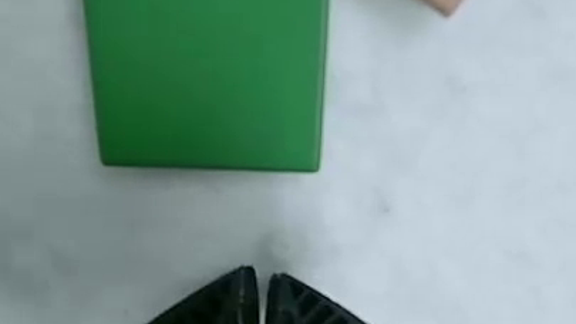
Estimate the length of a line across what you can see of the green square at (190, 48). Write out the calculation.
True span ~ 3.6 cm
Edges: (89, 45), (324, 52)
Span in pixels = sqrt((324 - 89)**2 + (52 - 45)**2) = 235 px
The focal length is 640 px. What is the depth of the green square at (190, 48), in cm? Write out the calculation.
Depth = focal length * true span / span in pixels = 640 * 3.6 / 235 = 9.8 cm
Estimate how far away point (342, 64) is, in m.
0.104
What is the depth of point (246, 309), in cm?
11.4
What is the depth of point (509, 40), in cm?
10.2
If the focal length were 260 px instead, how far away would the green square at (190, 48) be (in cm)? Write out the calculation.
Depth = focal length * true span / span in pixels = 260 * 3.6 / 235 = 4.0 cm
